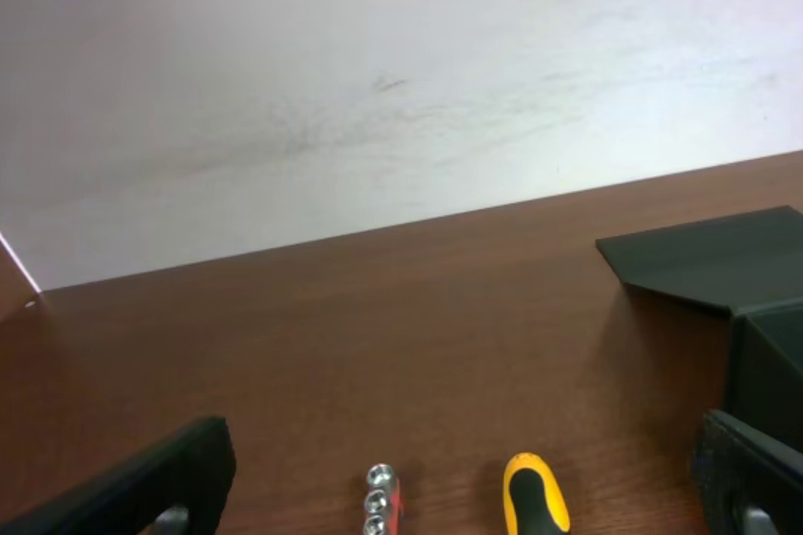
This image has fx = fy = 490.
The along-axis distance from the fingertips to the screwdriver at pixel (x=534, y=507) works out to 3 in.
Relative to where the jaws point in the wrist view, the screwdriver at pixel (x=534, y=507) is 5 in down.
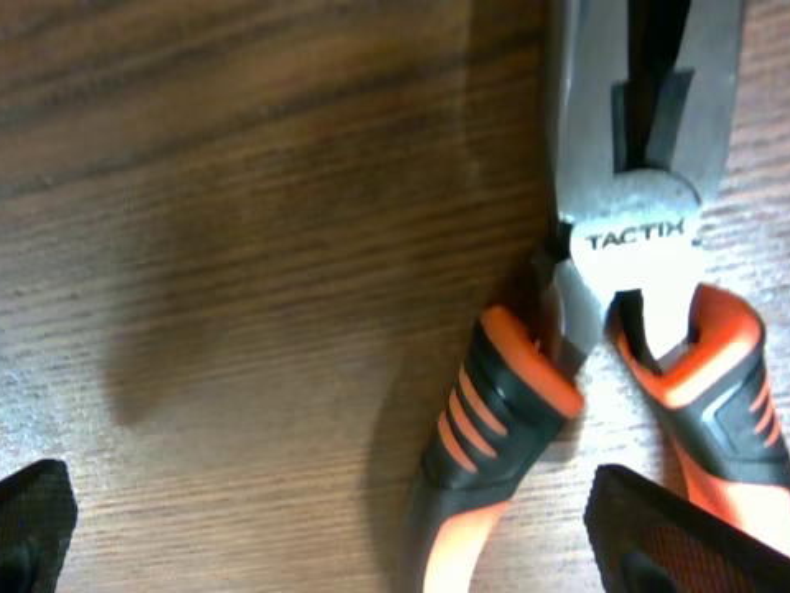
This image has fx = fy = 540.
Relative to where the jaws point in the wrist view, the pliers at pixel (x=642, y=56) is 3 in up.
